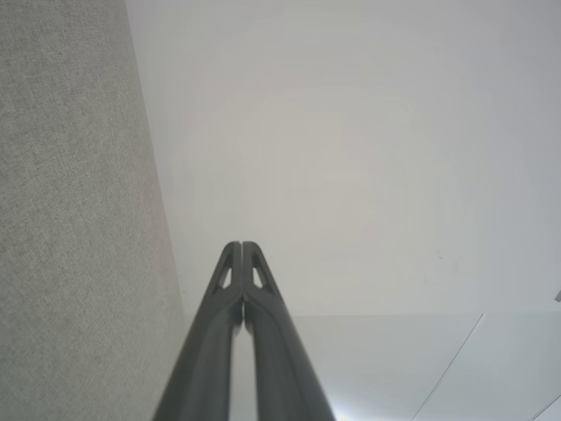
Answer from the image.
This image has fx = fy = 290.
How far does the surface at column 35, row 60 sit from the surface at column 28, row 199? Use cm. Round it. Number only.

9

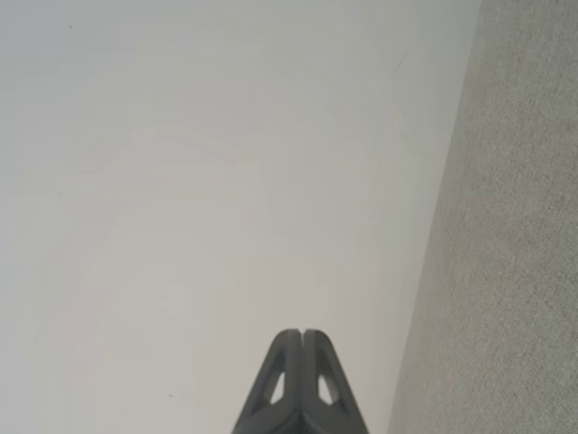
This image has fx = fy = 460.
How far does the surface at column 502, row 15 sit from the surface at column 536, row 155? Use cm. Round it. Number only.

11

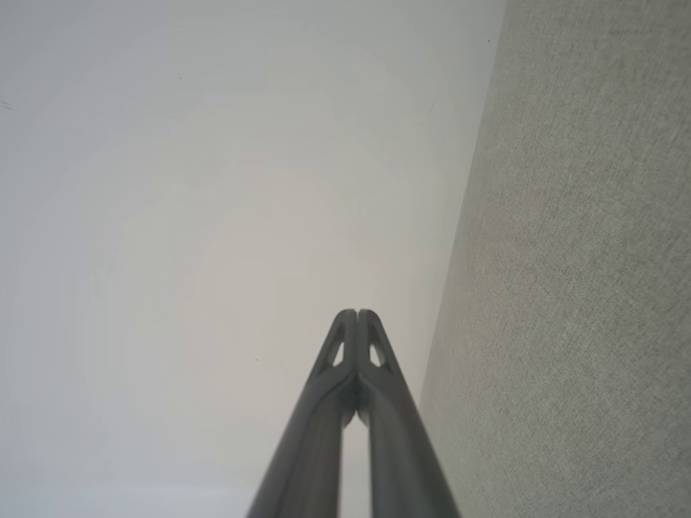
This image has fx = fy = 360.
How far does the surface at column 615, row 55 sit from the surface at column 464, row 71? Use cm. Round it. Number only.

36

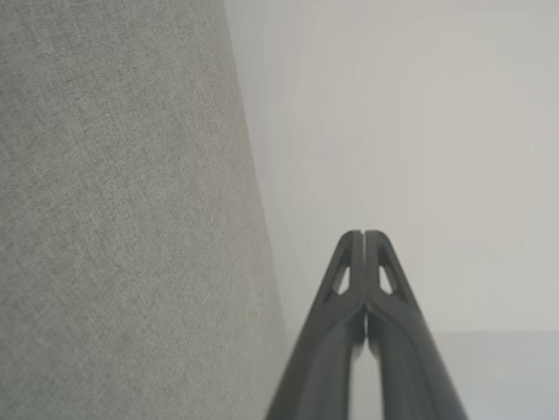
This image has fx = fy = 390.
How far does the surface at column 261, row 318 sit from the surface at column 93, row 200? Use cm. Round it. Number only.

30

